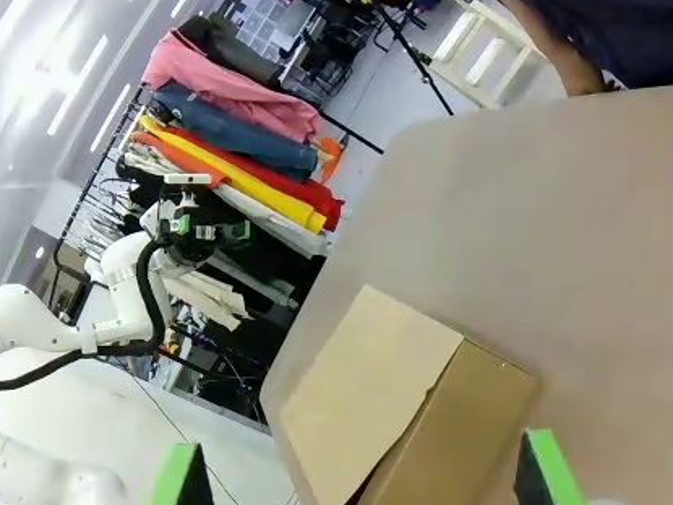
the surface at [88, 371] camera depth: 2.0 metres
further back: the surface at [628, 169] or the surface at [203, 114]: The surface at [203, 114]
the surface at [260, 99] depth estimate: 2.1 metres
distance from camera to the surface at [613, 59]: 0.5 metres
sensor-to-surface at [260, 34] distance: 6.0 metres
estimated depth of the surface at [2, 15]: 2.8 metres
